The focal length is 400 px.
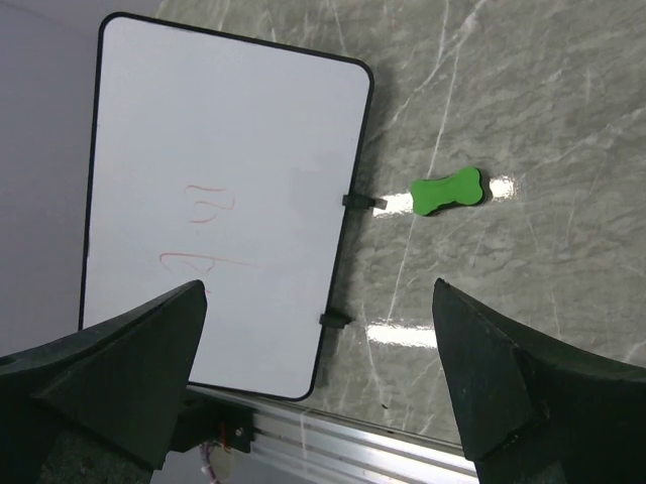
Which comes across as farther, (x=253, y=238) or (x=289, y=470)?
(x=289, y=470)

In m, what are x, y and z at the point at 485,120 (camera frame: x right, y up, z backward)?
(0.152, 0.118, -0.389)

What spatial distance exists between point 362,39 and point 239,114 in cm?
17.5

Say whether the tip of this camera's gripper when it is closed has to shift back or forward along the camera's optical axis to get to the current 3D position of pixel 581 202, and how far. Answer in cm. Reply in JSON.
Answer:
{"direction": "forward", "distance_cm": 19.2}

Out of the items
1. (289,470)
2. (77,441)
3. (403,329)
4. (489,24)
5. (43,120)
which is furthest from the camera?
(43,120)

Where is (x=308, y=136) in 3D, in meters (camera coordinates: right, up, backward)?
(-0.026, 0.116, -0.444)

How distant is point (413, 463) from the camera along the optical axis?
0.445m

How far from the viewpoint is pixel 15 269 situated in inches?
27.98

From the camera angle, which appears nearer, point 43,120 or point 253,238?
point 253,238

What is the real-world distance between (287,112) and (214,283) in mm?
218

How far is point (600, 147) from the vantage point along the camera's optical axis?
13.08 inches

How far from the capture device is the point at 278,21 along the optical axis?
21.91 inches

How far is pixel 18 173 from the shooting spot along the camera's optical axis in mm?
724

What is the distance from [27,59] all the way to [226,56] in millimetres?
583

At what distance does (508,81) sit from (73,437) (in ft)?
1.366

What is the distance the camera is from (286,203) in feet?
1.505

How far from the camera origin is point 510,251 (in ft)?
1.241

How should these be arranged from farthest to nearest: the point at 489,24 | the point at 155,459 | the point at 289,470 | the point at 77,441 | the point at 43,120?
the point at 43,120
the point at 289,470
the point at 489,24
the point at 155,459
the point at 77,441

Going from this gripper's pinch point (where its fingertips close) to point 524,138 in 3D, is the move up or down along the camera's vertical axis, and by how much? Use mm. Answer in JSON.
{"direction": "up", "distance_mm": 113}

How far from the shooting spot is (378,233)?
46.7cm

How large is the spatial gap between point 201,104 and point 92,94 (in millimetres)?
558

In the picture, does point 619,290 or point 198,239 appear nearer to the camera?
point 619,290

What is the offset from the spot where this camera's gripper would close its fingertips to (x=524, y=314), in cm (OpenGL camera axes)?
(18.8, -5.2, -22.3)

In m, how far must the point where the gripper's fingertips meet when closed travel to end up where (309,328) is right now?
0.353

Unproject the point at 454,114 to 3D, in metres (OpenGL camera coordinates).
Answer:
(0.127, 0.130, -0.408)

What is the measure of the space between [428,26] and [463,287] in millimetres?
280

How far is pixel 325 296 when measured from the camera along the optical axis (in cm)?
48.2
